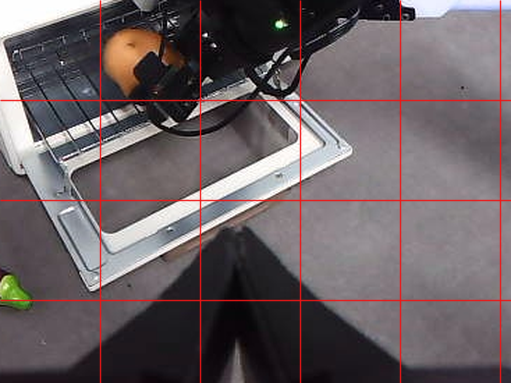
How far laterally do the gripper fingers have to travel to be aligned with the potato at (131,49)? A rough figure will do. 89 mm to the left
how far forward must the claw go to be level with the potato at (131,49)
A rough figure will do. roughly 423 mm
